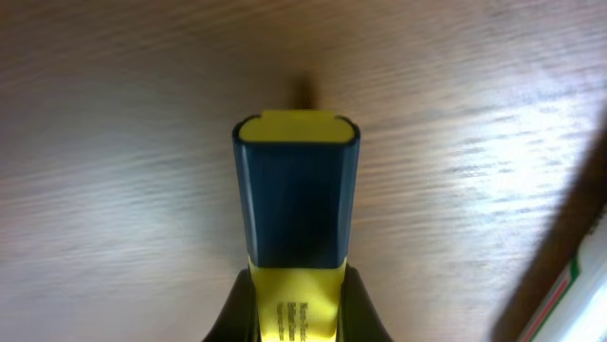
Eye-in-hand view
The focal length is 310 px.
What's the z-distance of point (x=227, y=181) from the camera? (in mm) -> It's 90 mm away.
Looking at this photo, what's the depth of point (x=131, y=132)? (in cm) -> About 8.5 cm.
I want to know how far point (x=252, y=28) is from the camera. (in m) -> Around 0.068 m.
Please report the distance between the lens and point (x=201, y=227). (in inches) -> Somewhere near 4.0 in.
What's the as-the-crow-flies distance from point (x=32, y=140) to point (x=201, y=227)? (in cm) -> Close to 5.5 cm.
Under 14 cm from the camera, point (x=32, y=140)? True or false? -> true
